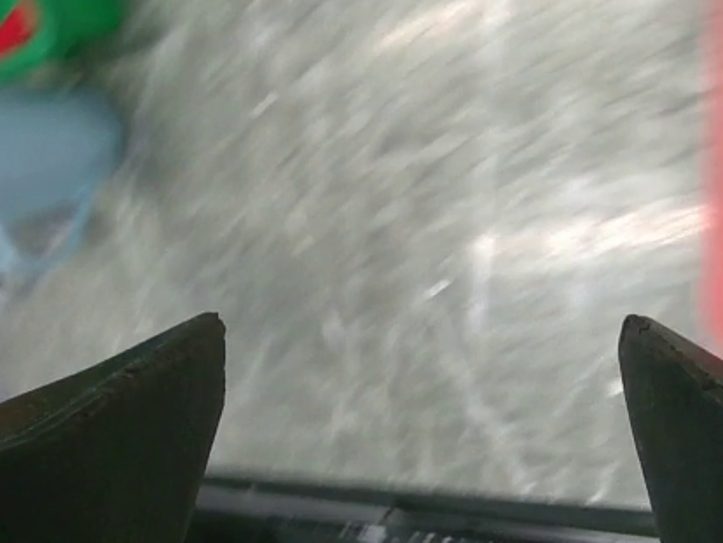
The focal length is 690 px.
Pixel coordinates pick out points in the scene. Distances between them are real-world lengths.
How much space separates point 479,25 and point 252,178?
0.585 feet

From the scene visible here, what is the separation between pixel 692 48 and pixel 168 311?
1.326 feet

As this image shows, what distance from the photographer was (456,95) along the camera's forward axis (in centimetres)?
32.0

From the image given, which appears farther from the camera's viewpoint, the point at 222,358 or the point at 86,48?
the point at 86,48

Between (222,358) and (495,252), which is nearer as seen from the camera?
(222,358)

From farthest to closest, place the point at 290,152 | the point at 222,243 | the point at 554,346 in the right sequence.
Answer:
1. the point at 222,243
2. the point at 290,152
3. the point at 554,346

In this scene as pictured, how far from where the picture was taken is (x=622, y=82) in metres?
0.272

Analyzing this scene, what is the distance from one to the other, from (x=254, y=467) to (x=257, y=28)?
1.078 feet

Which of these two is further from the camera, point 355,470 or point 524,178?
point 355,470

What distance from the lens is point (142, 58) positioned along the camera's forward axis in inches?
17.29

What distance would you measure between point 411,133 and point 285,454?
0.905 ft

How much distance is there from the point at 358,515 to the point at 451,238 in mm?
239

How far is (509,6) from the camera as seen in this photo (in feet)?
0.945

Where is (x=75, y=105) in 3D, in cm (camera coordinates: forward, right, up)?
(45.8, -18.1, 10.6)

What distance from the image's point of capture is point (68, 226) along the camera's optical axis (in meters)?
0.543

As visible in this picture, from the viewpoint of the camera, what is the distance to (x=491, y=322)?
1.175 feet

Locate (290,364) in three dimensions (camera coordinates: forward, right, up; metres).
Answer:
(0.470, -0.046, -0.061)

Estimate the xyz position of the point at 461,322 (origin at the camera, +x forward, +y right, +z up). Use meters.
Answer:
(0.370, 0.055, -0.027)

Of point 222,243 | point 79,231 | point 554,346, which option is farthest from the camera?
point 79,231

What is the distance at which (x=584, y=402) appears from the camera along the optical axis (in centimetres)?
34.3

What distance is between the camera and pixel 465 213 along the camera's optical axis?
342 millimetres

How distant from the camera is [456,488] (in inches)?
16.59

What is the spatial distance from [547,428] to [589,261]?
0.339ft
